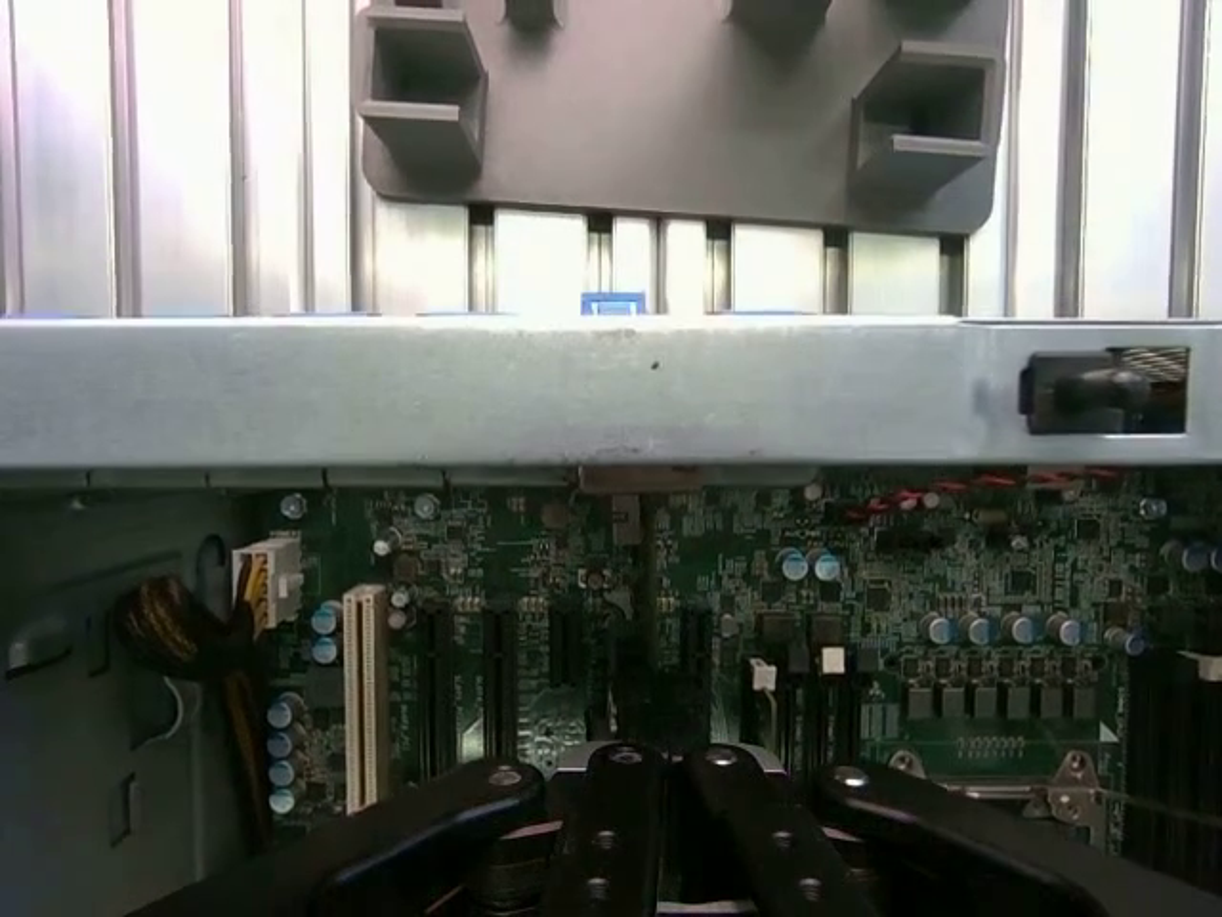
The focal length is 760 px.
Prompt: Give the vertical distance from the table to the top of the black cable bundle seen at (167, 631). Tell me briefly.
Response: It reaches 9.0 centimeters.

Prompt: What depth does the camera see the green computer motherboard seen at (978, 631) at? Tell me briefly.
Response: Depth: 22.9 centimeters.

